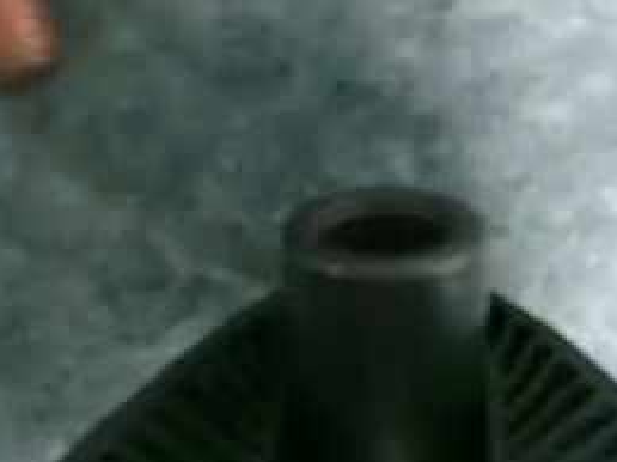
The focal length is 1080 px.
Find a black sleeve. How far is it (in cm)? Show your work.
Location: (381, 444)
Edges: (300, 397), (484, 397)
Span in the image = 484 - 300 = 184 px
Physical span ≈ 1.8 cm
Depth = focal length × physical span / span in the image = 1080 × 1.8 / 184 = 10.6 cm
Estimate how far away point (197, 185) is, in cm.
12.0
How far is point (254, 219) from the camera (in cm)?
12.0
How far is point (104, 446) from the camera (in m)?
0.092
